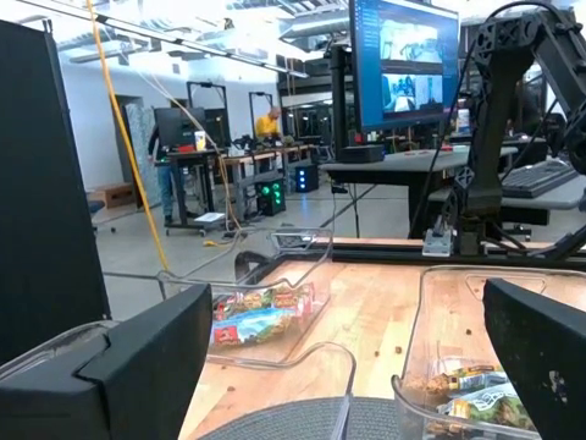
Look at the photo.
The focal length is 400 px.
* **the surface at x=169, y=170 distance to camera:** 4.1 metres.
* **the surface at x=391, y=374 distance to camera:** 0.4 metres.
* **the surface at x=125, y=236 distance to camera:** 4.4 metres.
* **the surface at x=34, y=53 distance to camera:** 2.0 metres.
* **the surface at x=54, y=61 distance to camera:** 2.2 metres.
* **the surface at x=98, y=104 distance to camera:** 5.3 metres.
